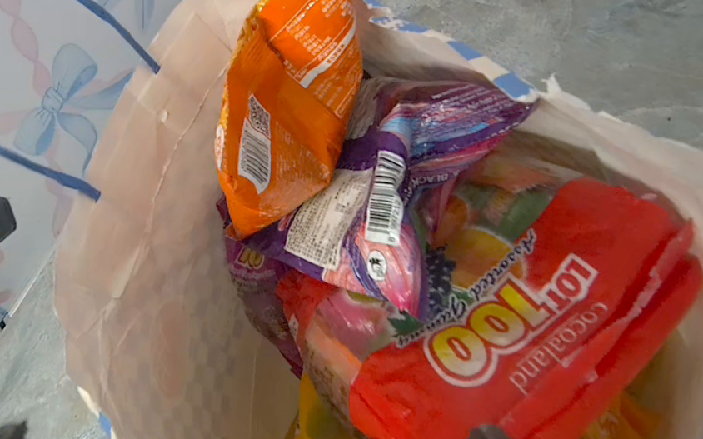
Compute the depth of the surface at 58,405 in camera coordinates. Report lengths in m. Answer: Close to 0.584 metres.
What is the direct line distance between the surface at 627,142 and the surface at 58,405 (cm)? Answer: Just about 60.7 centimetres.
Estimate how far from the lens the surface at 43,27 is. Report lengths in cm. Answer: That's 59.2 centimetres.
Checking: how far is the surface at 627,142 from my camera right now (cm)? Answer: It's about 16.4 centimetres away.
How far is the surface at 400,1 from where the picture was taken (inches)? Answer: The surface at 400,1 sits about 22.7 inches away.
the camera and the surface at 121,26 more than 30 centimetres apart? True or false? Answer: true
